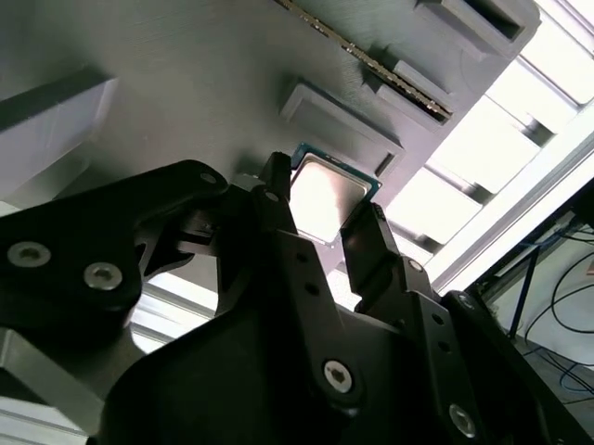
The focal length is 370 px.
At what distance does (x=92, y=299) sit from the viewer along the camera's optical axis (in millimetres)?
62

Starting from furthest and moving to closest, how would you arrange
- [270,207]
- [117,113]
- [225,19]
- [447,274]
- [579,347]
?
[579,347]
[447,274]
[117,113]
[225,19]
[270,207]

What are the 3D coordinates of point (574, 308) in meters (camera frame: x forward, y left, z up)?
(1.225, -0.937, -0.297)

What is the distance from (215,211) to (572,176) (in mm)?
191

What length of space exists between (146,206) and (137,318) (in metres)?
0.192

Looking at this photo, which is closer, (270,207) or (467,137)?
(270,207)

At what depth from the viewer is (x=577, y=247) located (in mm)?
1078

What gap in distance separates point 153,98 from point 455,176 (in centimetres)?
15.4

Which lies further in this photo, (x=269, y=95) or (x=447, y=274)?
(x=447, y=274)

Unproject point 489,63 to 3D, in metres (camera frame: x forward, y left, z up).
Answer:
(0.155, -0.083, 0.067)

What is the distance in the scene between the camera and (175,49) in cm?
15.3

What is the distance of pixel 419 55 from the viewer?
0.504 ft

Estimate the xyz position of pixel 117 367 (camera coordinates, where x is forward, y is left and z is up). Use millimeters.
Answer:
(62, 30, -25)

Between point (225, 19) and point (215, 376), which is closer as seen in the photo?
point (215, 376)

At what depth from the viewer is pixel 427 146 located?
175 millimetres

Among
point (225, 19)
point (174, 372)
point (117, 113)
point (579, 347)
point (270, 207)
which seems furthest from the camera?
point (579, 347)

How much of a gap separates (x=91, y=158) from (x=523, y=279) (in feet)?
4.044

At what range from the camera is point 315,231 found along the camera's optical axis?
6.16 inches

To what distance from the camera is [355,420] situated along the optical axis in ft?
0.205

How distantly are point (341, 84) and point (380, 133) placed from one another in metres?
0.027

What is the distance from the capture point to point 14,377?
0.063 m

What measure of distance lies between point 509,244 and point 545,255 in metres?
1.079

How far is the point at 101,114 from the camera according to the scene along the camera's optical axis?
165mm
